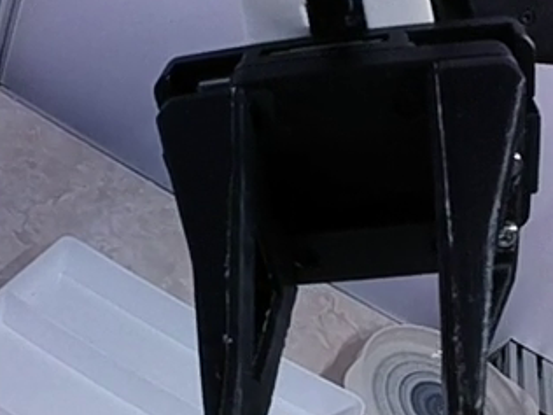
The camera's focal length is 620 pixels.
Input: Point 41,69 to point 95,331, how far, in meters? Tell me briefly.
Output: 0.427 meters or so.
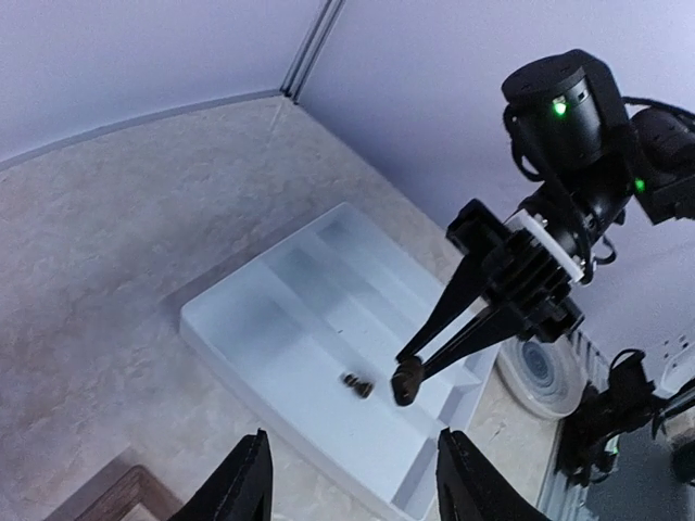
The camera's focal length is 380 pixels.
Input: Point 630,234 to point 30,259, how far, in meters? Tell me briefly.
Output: 0.812 meters or so.
